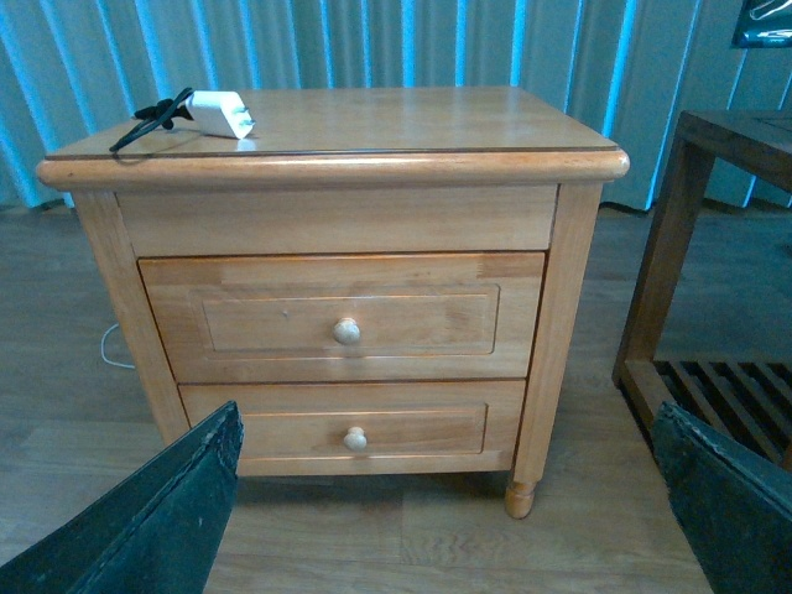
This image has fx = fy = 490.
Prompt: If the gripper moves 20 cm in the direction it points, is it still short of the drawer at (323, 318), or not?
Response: yes

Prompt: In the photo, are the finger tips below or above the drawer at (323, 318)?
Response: below

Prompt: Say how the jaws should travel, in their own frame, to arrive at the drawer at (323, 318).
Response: left: 80 mm, down: 183 mm, forward: 330 mm

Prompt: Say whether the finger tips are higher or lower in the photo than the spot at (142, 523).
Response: higher

